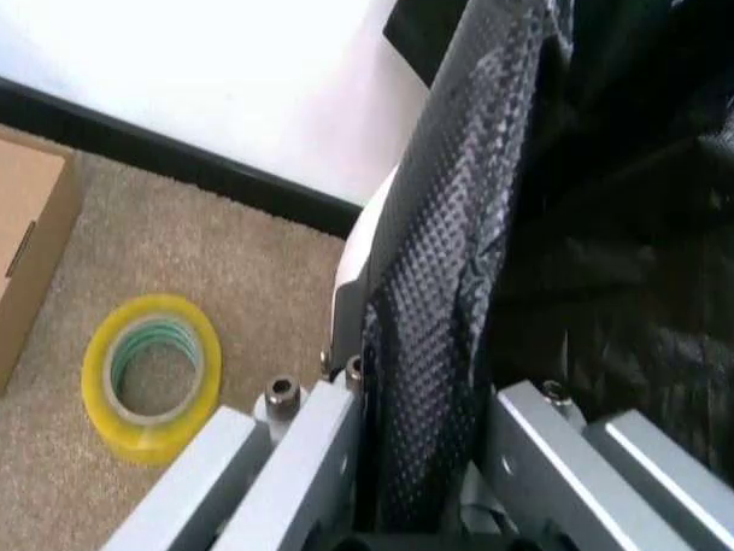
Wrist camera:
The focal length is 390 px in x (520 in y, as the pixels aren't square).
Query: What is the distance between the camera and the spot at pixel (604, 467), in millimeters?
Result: ~68 millimeters
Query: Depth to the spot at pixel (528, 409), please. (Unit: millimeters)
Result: ~80 millimeters
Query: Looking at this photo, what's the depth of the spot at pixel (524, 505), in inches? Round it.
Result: ~3 inches
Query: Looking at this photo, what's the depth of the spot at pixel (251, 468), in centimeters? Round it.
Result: ~8 centimeters
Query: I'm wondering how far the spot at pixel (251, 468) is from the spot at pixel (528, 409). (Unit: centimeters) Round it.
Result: ~6 centimeters
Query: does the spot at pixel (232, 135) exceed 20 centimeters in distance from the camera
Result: Yes
